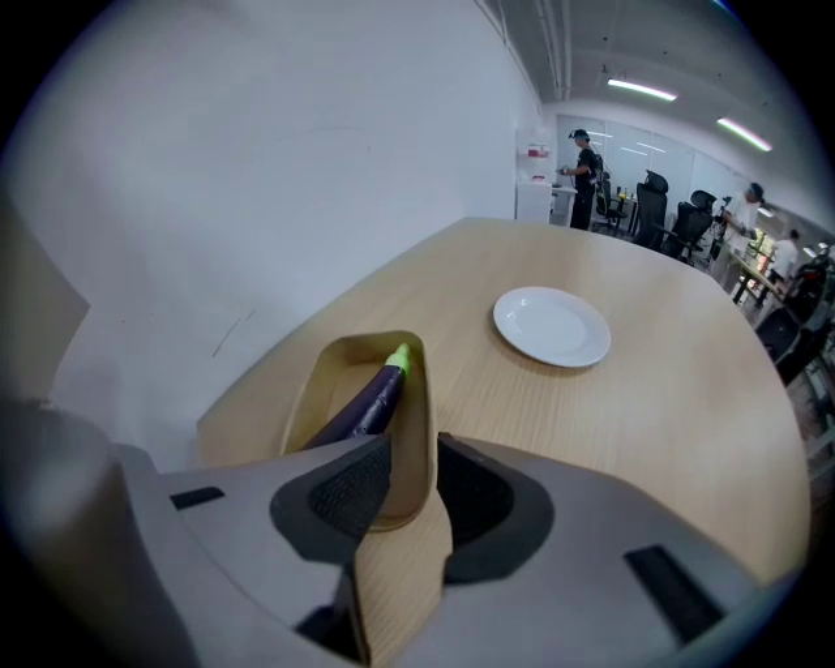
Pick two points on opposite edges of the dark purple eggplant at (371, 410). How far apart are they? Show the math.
True size: about 3.2 cm
Endpoints: (355, 395), (387, 425)
Size in pixels = sqrt((387 - 355)^2 + (425 - 395)^2) = 44 px
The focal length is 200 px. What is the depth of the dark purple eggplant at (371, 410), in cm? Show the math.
Depth = focal length * true size / size in pixels = 200 * 3.2 / 44 = 14.5 cm
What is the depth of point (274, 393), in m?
0.225
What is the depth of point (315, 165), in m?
0.253
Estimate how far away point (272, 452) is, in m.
0.165
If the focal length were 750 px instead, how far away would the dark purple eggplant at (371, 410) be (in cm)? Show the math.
Depth = focal length * true size / size in pixels = 750 * 3.2 / 44 = 54.5 cm
